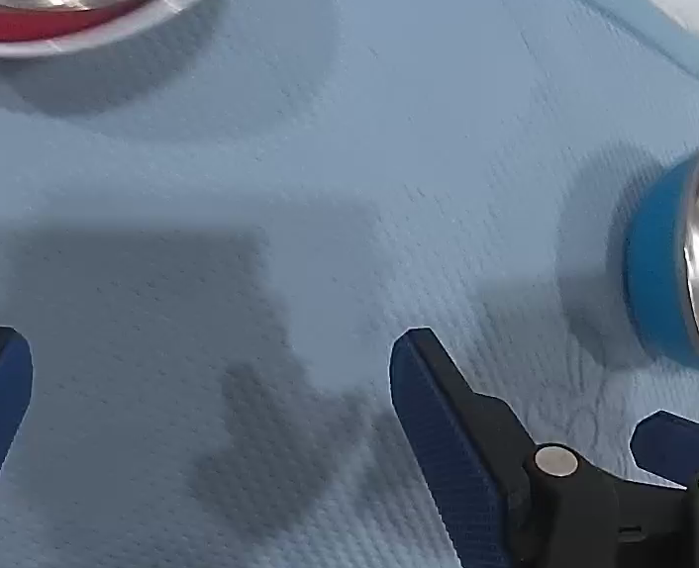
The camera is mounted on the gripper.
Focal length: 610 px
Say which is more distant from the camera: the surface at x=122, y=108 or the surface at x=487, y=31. surface at x=487, y=31
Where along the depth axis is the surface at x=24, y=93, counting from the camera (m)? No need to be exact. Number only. 0.19
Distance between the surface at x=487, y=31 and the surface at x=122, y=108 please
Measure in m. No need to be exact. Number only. 0.18
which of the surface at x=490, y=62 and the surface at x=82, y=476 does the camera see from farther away surface at x=490, y=62
